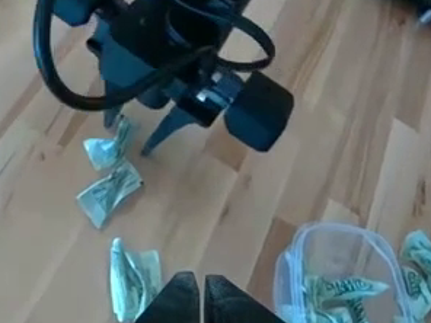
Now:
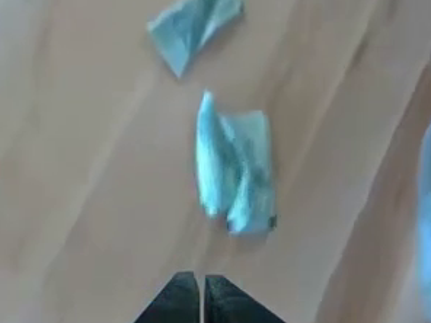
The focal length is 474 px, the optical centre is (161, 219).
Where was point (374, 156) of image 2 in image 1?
[241, 280]
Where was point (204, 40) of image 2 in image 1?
[115, 204]
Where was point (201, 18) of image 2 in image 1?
[113, 190]
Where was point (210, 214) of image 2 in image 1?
[120, 320]
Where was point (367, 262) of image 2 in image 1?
out of view
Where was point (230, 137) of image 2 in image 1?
[134, 266]
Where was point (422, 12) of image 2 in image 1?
[268, 185]
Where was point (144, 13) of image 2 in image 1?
[76, 188]
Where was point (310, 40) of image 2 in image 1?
[190, 203]
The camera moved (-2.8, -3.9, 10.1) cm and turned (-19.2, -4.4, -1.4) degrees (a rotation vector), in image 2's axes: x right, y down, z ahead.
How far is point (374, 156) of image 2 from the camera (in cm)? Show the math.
Match in image 1: (241, 280)
Lens distortion: small
Corrected for the turn = (241, 280) rotated by (19.2, 4.4, 1.4) degrees = (281, 122)
Disparity in x = 281 − 374 = -93 px
Pixels from centre = 281 − 161 = 120 px
Depth = (focal length × move right − pixels from centre × move ahead) / disparity = (474 × (-2.8) − 120 × 10.1) / (-93) = (-1327.2 − 1212) / (-93) = -2539.2 / (-93) = 27.3 cm
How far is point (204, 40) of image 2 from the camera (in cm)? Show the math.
Match in image 1: (115, 204)
Lens distortion: small
Corrected for the turn = (115, 204) rotated by (19.2, 4.4, 1.4) degrees = (152, 37)
Disparity in x = 152 − 204 = -52 px
Pixels from centre = 152 − 161 = -9 px
Depth = (focal length × move right − pixels from centre × move ahead) / disparity = (474 × (-2.8) − (-9) × 10.1) / (-52) = (-1327.2 − (-90.9)) / (-52) = -1236.3 / (-52) = 23.8 cm
